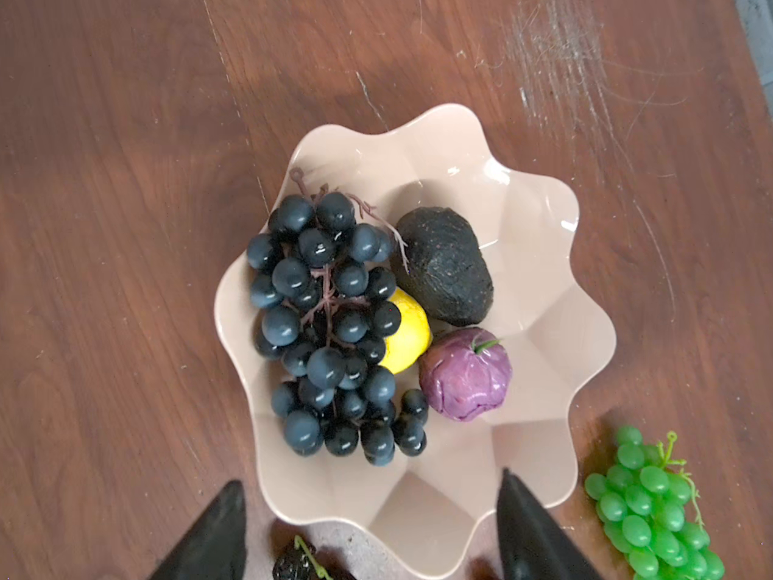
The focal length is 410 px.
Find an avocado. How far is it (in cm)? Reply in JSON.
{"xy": [447, 281], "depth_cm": 25.6}
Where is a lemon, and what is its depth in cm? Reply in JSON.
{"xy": [406, 345], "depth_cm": 24.5}
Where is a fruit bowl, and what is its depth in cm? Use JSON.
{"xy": [418, 502], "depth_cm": 24.8}
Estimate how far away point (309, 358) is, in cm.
20.4
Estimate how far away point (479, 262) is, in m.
0.270
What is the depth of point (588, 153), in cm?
39.1
